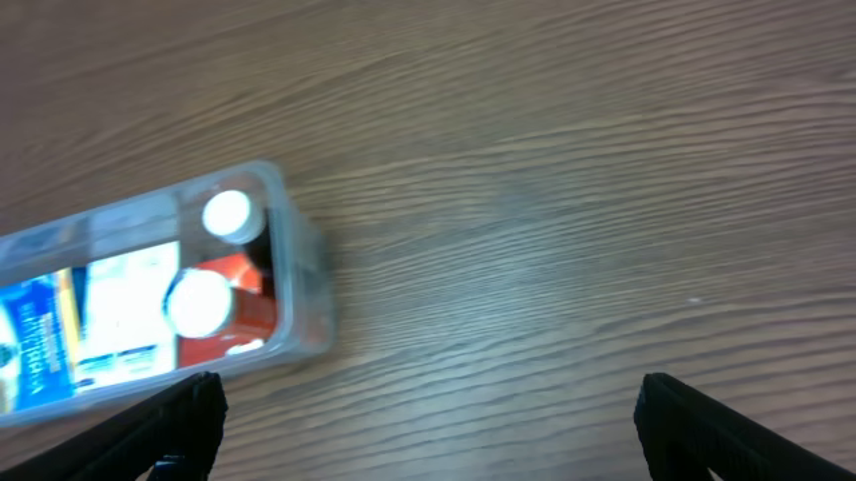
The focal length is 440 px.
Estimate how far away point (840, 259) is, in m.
0.296
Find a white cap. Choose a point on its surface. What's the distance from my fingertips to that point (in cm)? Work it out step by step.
Where the fingertips would meet: pixel (423, 398), depth ≈ 9.5 cm
White cap: pixel (233, 218), depth ≈ 26.7 cm
Ahead = object depth - fingertip depth = 26.7 - 9.5 = 17.2 cm
Right of the fingertips ≈ -11.8 cm
Down from the fingertips ≈ -4.7 cm
Straight-line distance = sqrt(ahead^2 + right^2 + down^2) = sqrt(17.2^2 + (-11.8)^2 + (-4.7)^2) = 21.4 cm
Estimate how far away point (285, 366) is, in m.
0.351
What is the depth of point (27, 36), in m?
0.564
